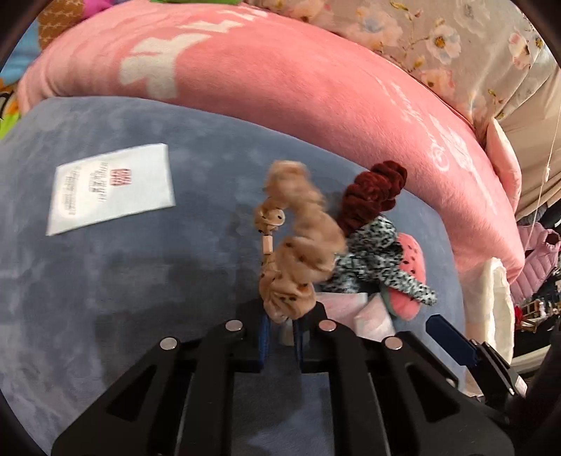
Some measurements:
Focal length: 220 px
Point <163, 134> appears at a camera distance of 165 mm.
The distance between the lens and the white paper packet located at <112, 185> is 127 mm.
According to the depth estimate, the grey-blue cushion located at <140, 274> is 113 mm from the camera.
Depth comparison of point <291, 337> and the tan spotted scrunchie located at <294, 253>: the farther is point <291, 337>.
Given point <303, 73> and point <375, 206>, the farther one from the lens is point <303, 73>.
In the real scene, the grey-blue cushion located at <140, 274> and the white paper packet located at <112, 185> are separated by 75 mm, point to point.
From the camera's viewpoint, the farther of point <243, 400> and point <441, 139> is point <441, 139>.
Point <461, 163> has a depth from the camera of 290 mm.
